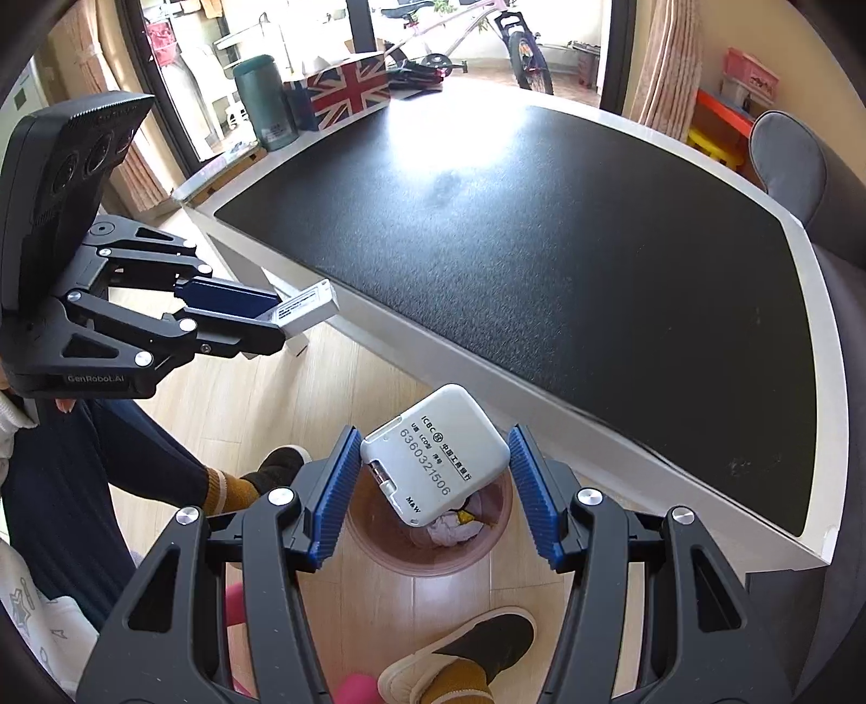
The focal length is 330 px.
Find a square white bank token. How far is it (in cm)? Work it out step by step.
Pixel: (435, 468)
Edges: (382, 492), (490, 420)
Size in the image = √((490 − 382)² + (492 − 420)²) = 130 px
Real size ≈ 4.7 cm
Depth = focal length × real size ÷ size in the image = 330 × 4.7 ÷ 130 = 11.9 cm
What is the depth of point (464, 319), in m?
0.198
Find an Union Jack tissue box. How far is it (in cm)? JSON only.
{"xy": [346, 93], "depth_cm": 39.0}
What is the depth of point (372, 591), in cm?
47.1
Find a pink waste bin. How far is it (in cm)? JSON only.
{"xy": [492, 536], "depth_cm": 34.3}
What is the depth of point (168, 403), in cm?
69.5
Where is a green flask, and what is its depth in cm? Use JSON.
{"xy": [264, 104], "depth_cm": 32.7}
